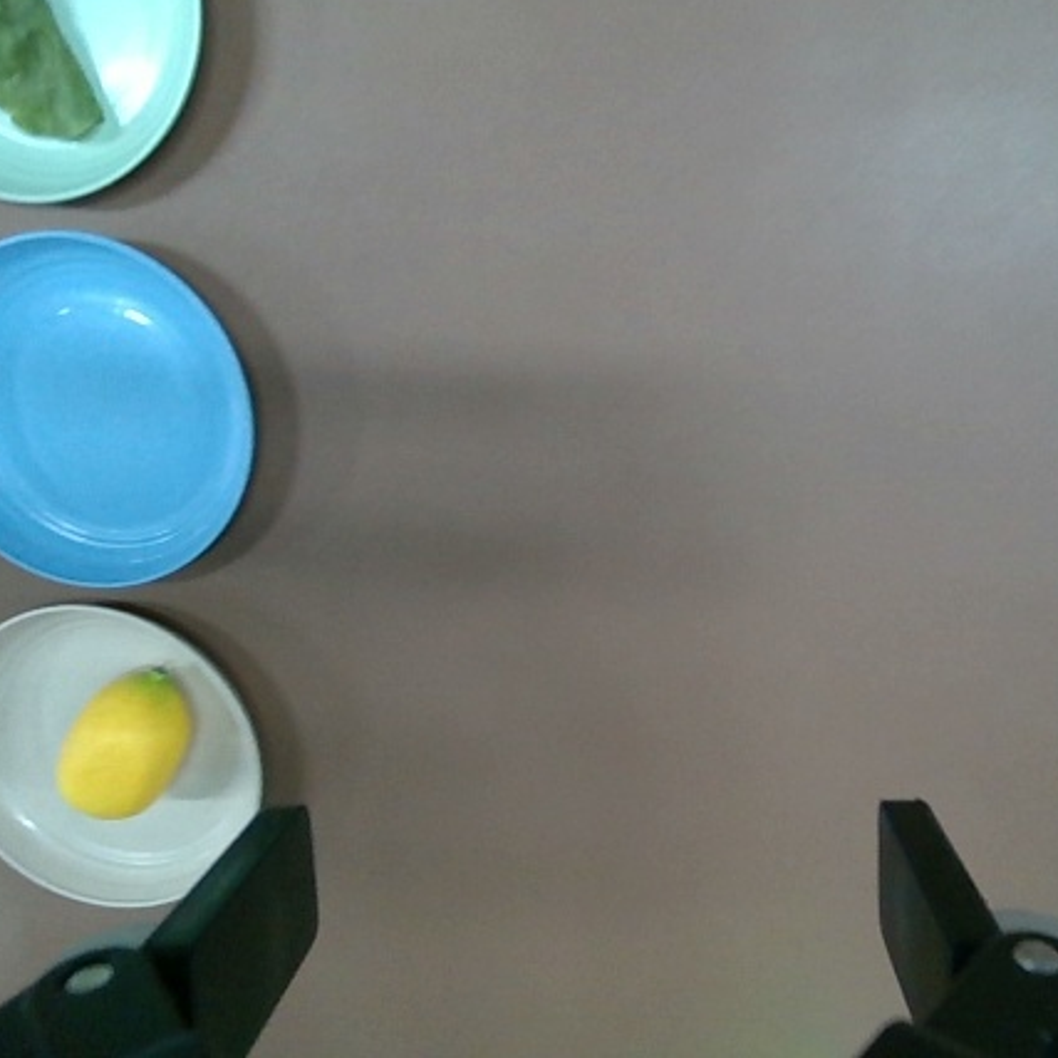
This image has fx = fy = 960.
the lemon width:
5.9 centimetres
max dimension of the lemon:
8.5 centimetres
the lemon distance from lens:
52.7 centimetres
